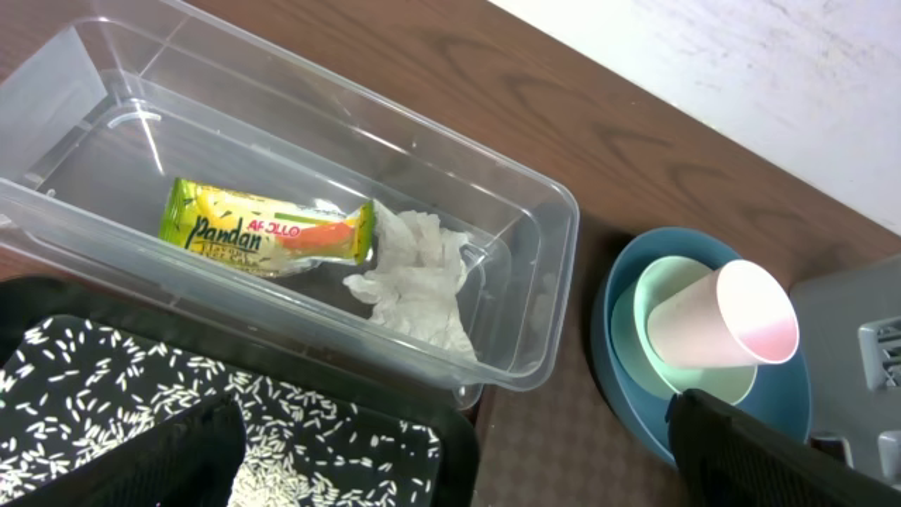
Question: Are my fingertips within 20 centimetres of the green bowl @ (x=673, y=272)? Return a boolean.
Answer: false

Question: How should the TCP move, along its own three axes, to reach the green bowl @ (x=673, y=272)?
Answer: 17.9 centimetres to the right, 10.4 centimetres down, 25.6 centimetres forward

